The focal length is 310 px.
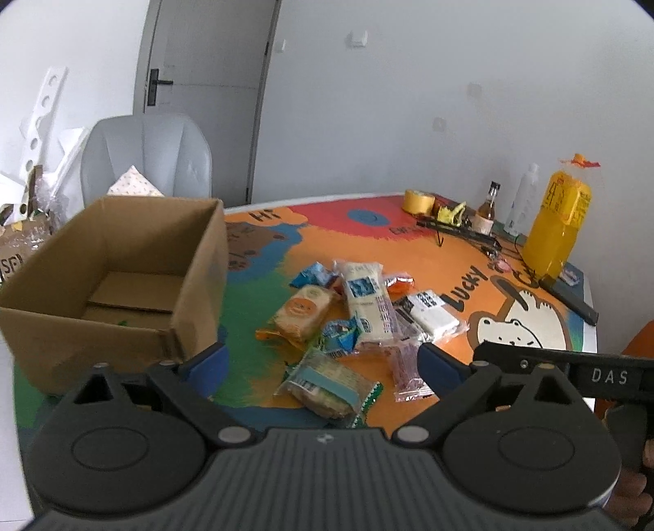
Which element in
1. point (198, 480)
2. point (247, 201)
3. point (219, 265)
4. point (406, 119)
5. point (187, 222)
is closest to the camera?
point (198, 480)

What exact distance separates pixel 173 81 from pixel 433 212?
5.505ft

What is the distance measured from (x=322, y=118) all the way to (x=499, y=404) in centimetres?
164.2

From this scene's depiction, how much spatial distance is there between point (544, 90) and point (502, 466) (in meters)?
1.127

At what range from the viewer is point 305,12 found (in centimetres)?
133.3

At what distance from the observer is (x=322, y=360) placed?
9.75 inches

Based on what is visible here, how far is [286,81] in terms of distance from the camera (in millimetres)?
1612

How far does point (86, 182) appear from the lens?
2.270 ft

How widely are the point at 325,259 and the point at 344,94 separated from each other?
48.24 inches

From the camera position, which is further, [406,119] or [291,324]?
[406,119]

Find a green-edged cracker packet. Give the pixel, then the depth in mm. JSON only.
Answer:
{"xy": [331, 384], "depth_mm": 227}

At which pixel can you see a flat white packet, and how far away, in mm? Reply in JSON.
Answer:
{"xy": [429, 313], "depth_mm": 327}

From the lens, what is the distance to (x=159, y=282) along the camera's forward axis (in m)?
0.319

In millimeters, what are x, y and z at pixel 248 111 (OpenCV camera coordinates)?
(-514, -1114, 1837)

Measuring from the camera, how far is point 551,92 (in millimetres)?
647

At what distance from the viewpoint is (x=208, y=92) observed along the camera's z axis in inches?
62.15

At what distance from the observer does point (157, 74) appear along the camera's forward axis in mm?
1295

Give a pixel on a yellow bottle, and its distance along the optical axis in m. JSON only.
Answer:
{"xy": [558, 229], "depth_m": 0.511}

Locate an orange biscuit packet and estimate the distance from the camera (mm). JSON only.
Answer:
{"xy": [303, 313], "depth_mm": 298}

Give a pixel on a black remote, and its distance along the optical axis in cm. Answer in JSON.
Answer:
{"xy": [568, 300], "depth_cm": 46.7}

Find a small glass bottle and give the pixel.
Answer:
(489,206)

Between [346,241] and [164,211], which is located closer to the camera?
[164,211]

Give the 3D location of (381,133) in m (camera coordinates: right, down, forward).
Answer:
(0.256, -0.616, 1.227)
